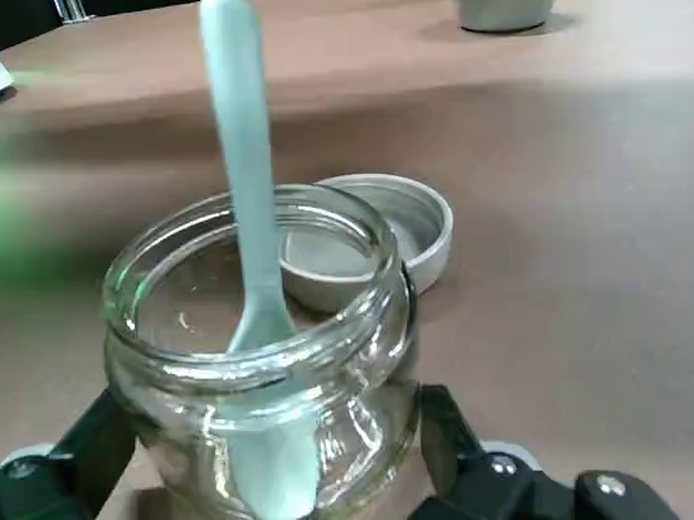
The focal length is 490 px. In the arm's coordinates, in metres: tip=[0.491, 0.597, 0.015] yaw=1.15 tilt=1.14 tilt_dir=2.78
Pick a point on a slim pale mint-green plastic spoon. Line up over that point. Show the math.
Slim pale mint-green plastic spoon: at (239, 125)
Going straight down, the gripper lands at: (281, 390)
Error right in the image ~ 0.007 m, ignoring height (the point only appears left of the landing spot because of the viewpoint)
Error up in the image ~ -0.003 m
Image right, in the arm's axes = (cos(yaw), sin(yaw)) = (cos(1.15), sin(1.15)) = (0.408, 0.913)
Image up, in the arm's axes = (-sin(yaw), cos(yaw)) = (-0.913, 0.408)
Move = error right * image right + error up * image up = 0.007 * (0.408, 0.913) + (-0.003) * (-0.913, 0.408) = (0.006, 0.005) m
Target = tip + move = (0.491, 0.597) + (0.006, 0.005) = (0.497, 0.602) m
Length of the move = sqrt(0.006**2 + 0.005**2) = 0.008 m
Lined up to begin with (within 0.02 m)? 0.008 < 0.02, so yes
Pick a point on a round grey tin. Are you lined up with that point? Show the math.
Round grey tin: at (433, 244)
Going straight down, the gripper lands at: (281, 390)
Error right in the image ~ 0.061 m
Error up in the image ~ 0.058 m
Image right, in the arm's axes = (cos(yaw), sin(yaw)) = (cos(1.15), sin(1.15)) = (0.408, 0.913)
Image up, in the arm's axes = (-sin(yaw), cos(yaw)) = (-0.913, 0.408)
Move = error right * image right + error up * image up = 0.061 * (0.408, 0.913) + 0.058 * (-0.913, 0.408) = (-0.028, 0.079) m
Target = tip + move = (0.491, 0.597) + (-0.028, 0.079) = (0.463, 0.676) m
Length of the move = sqrt((-0.028)**2 + 0.079**2) = 0.084 m
Lined up (within 0.02 m)? 0.084 >= 0.02, so no
